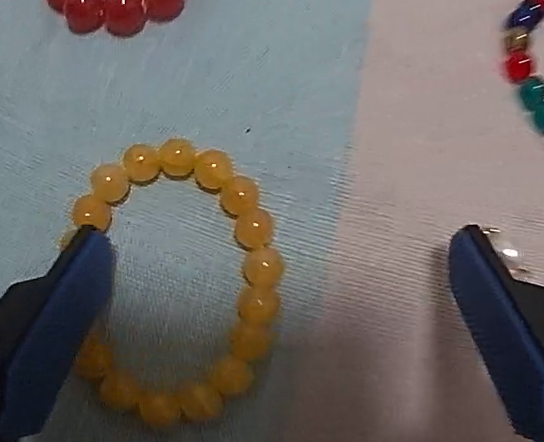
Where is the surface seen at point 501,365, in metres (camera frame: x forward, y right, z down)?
(0.089, 0.043, 0.030)

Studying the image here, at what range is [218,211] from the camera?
13.2 centimetres

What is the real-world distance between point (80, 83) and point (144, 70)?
0.02 meters

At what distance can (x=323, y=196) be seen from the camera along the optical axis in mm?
135

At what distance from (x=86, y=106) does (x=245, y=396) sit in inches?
3.51

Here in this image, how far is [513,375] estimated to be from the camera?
8.3 centimetres

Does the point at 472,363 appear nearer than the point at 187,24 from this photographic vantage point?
Yes

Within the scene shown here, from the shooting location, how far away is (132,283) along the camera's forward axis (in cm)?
12.6

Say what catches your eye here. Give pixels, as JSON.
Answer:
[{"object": "yellow bead bracelet", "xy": [180, 280]}]

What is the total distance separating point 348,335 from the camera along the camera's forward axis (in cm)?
12.6

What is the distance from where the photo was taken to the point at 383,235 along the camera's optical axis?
0.13 m

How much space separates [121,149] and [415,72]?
0.09 metres

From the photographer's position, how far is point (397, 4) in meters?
0.15

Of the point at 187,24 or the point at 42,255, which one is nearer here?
the point at 42,255

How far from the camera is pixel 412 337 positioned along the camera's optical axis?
0.415ft

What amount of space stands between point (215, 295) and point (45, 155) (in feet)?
0.20

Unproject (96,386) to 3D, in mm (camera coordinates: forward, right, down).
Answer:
(118, -43, 43)

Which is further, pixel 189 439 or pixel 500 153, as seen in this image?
pixel 500 153
